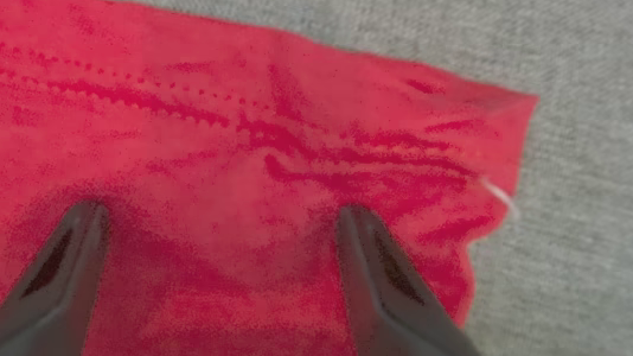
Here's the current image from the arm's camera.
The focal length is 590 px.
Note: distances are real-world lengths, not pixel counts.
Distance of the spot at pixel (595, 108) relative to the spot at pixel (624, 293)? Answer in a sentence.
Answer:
A string stretched from the spot at pixel (624, 293) to the spot at pixel (595, 108) would measure 1.4 inches.
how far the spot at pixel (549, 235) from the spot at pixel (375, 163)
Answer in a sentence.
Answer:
Measured point to point, the spot at pixel (549, 235) and the spot at pixel (375, 163) are 1.4 inches apart.
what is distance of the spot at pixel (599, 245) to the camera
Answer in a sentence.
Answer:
The depth of the spot at pixel (599, 245) is 4.8 inches.
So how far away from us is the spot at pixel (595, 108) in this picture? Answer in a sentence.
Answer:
The distance from the camera to the spot at pixel (595, 108) is 5.0 inches.
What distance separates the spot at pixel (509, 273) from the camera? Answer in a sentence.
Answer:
The range from the camera to the spot at pixel (509, 273) is 4.7 inches.
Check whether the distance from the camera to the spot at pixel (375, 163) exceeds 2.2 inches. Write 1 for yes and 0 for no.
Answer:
1
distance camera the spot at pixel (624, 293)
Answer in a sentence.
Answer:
In this image, the depth of the spot at pixel (624, 293) is roughly 4.8 inches.
